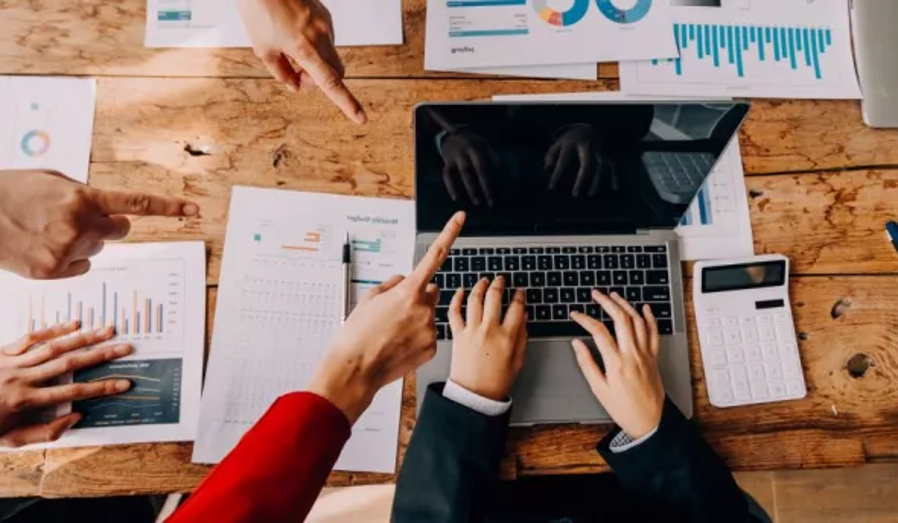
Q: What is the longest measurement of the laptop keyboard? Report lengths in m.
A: 0.256
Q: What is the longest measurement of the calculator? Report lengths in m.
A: 0.158
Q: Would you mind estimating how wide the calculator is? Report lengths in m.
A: 0.105
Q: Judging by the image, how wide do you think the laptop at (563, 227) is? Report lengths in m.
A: 0.273
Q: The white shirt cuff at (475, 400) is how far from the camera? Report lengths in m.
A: 1.038
